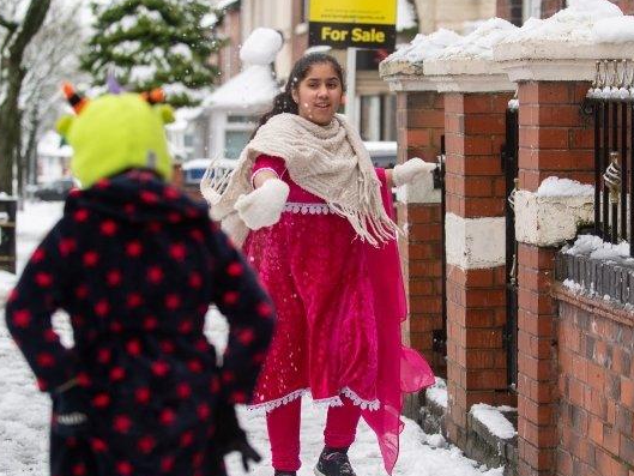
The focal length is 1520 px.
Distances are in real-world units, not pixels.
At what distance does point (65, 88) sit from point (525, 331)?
2970 millimetres

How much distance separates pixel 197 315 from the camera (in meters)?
3.69

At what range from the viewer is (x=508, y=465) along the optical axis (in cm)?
655

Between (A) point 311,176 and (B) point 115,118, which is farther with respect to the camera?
(A) point 311,176

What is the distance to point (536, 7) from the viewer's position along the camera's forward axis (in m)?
14.7

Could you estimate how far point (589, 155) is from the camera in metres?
5.97

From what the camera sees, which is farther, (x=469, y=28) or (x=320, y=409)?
(x=469, y=28)

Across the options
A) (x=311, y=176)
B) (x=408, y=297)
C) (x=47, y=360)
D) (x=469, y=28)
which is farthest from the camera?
(x=469, y=28)

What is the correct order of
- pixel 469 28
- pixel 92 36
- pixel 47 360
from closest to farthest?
pixel 47 360 < pixel 469 28 < pixel 92 36

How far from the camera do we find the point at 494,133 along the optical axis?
23.2ft

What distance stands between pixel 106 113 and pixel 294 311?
294 cm

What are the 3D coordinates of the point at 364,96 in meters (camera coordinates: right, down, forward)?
(1.00, -2.96, 31.81)

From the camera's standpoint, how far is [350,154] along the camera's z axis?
661cm

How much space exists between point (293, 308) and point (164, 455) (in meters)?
2.93

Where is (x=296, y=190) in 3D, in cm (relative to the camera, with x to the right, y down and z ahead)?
(-9, -20, 645)

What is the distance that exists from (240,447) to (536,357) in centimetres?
262

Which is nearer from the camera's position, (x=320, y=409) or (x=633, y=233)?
(x=633, y=233)

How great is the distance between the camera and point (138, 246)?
3612mm

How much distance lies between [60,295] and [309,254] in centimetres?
289

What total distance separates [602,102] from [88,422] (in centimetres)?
289

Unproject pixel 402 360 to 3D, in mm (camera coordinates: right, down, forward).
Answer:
(386, 554, 6894)

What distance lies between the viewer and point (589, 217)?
19.7 feet

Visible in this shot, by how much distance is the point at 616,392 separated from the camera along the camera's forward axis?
17.8ft
